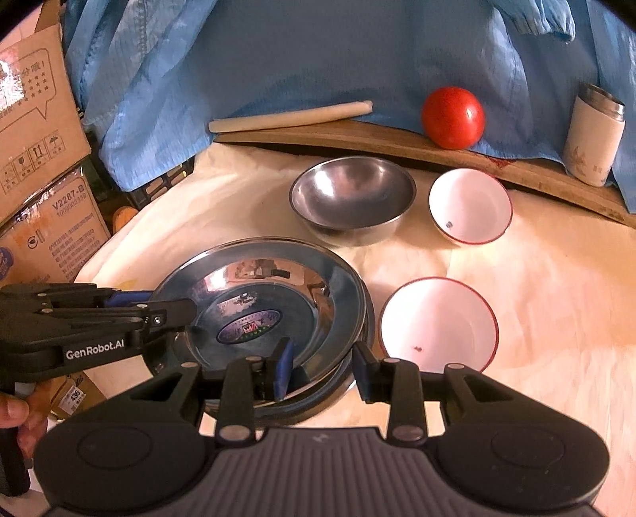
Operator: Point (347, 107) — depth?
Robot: Roughly 32.9 cm.
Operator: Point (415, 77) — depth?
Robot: Roughly 27.5 cm.
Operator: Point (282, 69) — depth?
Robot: Roughly 32.0 cm.
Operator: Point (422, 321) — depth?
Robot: Roughly 21.4 cm.
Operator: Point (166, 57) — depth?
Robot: Roughly 23.2 cm.
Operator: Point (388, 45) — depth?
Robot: Roughly 26.1 cm.
